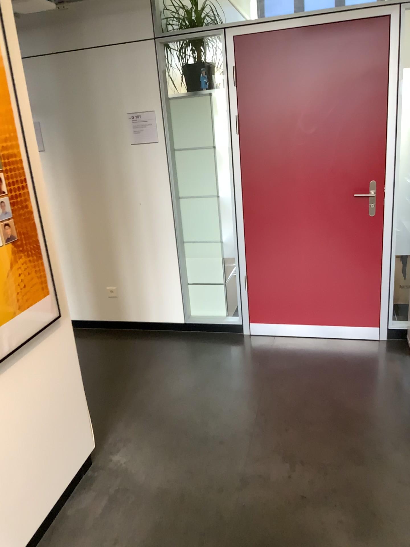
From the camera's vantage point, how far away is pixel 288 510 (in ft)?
6.36

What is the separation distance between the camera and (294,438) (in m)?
2.37

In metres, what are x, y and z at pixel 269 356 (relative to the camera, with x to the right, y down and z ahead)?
(0.46, 0.63, 3.20)

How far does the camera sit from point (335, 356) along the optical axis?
3117 mm

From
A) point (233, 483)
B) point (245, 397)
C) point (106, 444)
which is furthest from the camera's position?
point (245, 397)

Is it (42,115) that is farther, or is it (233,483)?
(42,115)

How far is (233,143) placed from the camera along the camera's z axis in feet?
10.3

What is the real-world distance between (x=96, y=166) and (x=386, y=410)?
2.57 m

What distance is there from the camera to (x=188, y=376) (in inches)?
120

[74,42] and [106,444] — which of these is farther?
[74,42]

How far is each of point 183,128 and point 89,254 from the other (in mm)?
1262

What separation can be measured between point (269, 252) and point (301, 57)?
129cm

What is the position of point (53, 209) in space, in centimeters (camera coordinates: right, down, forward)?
(-119, -46, 360)

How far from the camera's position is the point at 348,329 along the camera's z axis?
3357mm

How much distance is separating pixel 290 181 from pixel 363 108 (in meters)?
0.63

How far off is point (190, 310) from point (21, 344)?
6.77ft

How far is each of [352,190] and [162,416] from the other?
189cm

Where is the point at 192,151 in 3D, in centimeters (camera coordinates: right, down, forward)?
(-9, -85, 334)

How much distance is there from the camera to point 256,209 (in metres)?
3.24

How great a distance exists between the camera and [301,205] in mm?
3154

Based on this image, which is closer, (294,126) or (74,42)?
(294,126)

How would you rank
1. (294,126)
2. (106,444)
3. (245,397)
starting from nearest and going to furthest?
(106,444)
(245,397)
(294,126)

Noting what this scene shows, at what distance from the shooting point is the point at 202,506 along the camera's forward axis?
6.53 feet
